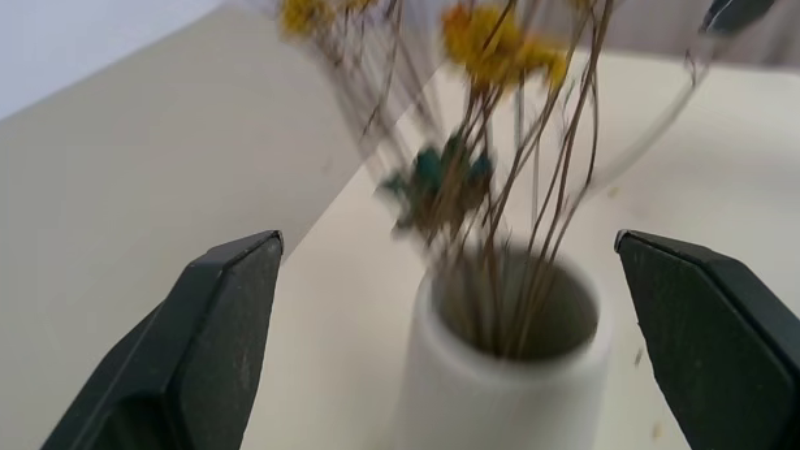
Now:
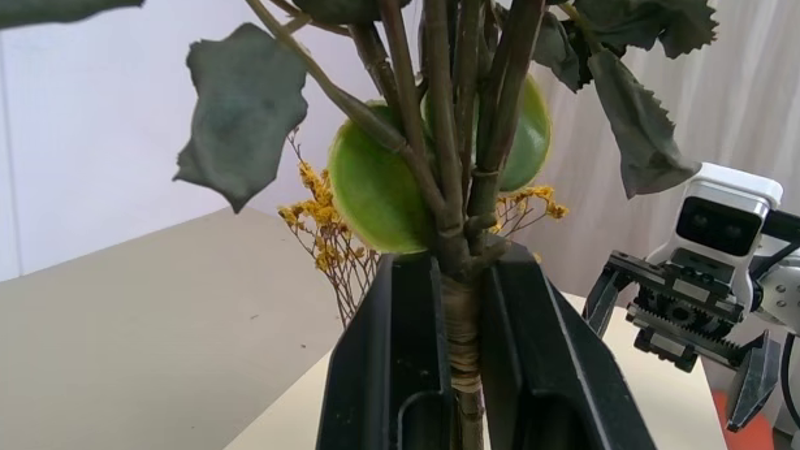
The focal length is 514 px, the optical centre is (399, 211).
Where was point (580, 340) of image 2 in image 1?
on the gripper
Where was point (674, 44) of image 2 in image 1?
moved
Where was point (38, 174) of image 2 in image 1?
out of view
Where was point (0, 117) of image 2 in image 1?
out of view
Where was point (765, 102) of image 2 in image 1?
out of view
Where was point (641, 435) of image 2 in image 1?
on the gripper
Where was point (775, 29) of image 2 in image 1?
out of view
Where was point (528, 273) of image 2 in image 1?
on the gripper
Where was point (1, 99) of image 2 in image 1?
out of view
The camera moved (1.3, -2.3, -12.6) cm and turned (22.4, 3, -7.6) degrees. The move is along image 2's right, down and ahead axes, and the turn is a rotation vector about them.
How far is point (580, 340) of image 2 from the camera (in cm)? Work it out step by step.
Match in image 1: it moves with the camera, so can't triangulate
Estimated depth ~ 6.8 cm
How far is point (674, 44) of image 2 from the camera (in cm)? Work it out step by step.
Match in image 1: it moved, so can't triangulate
Estimated depth ~ 12.2 cm
